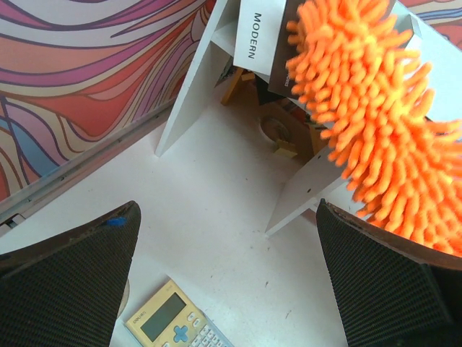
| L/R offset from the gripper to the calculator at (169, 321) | 76mm left |
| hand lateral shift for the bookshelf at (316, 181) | 137mm right |
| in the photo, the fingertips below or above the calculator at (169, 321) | above |
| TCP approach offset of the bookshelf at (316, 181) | 194mm |
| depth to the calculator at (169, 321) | 355mm |
